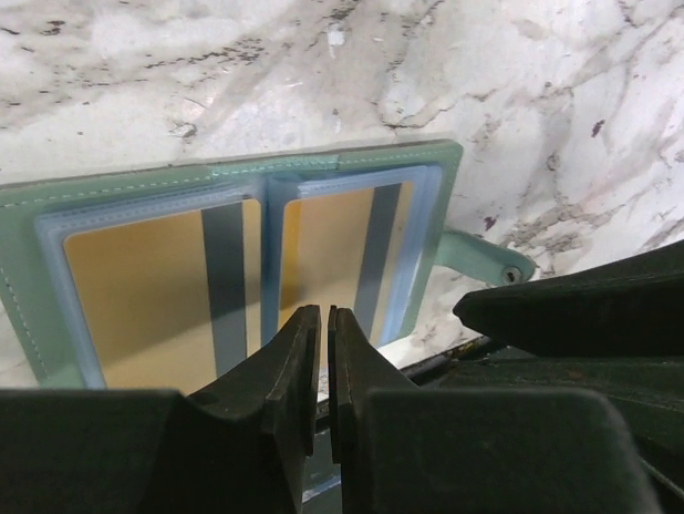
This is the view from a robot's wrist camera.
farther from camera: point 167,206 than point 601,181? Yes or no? No.
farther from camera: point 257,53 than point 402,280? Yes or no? No.
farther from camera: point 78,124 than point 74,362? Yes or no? No.
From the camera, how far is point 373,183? 6.1in.
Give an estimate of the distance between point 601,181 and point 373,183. 7.3in.
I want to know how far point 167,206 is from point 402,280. 4.3in.
